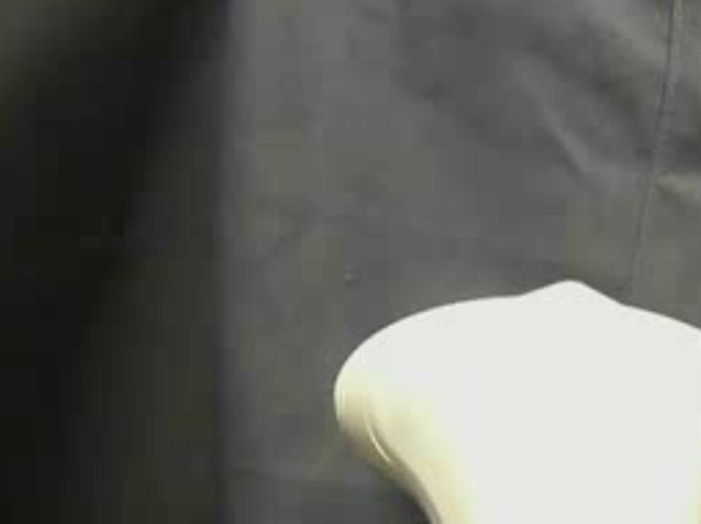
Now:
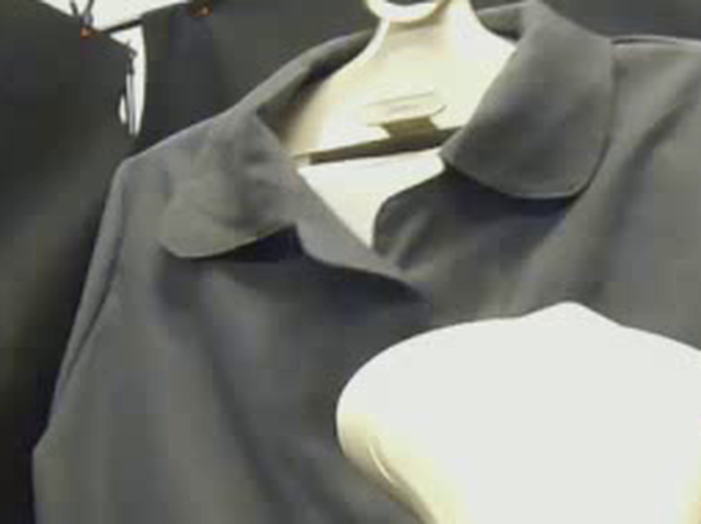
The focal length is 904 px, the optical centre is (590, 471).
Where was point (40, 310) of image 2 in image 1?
out of view
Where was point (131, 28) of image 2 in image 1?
out of view
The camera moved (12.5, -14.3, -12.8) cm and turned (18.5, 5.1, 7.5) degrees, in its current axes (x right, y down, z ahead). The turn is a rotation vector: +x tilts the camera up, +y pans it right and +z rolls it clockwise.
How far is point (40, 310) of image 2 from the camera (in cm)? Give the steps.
Match in image 1: out of view, so can't triangulate
Depth by eye ≈ 100.9 cm
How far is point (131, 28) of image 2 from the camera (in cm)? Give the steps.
Match in image 1: out of view, so can't triangulate
Depth by eye ≈ 131.3 cm
